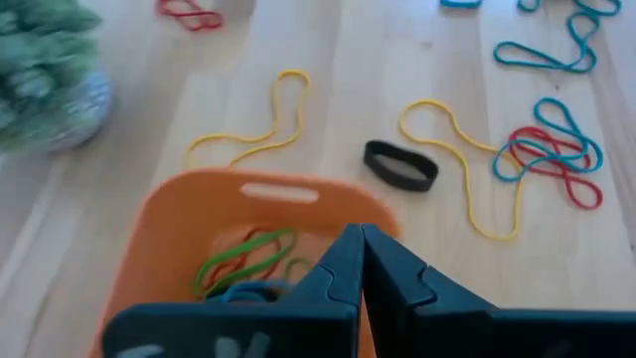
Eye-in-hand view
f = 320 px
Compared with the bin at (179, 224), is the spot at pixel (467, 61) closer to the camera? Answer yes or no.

No.

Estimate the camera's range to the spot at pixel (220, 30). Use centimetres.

About 33.5 cm.

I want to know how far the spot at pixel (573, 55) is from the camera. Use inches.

About 11.9 in.

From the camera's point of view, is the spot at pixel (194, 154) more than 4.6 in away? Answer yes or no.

Yes.

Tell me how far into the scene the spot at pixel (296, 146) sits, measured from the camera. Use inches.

About 10.9 in.

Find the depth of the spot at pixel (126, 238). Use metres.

About 0.252 m.

